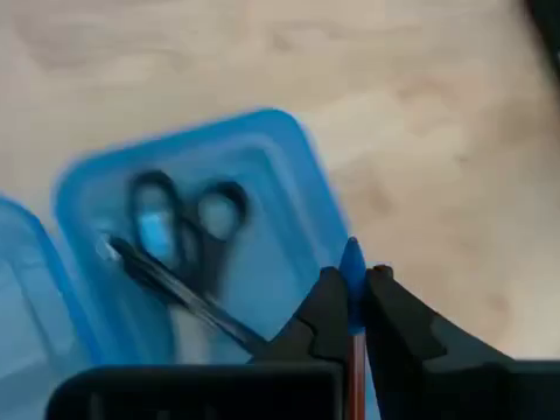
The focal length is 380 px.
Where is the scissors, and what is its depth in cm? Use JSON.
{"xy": [176, 270], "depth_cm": 20.8}
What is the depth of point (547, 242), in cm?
37.3
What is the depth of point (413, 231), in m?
0.300
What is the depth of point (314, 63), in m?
0.285
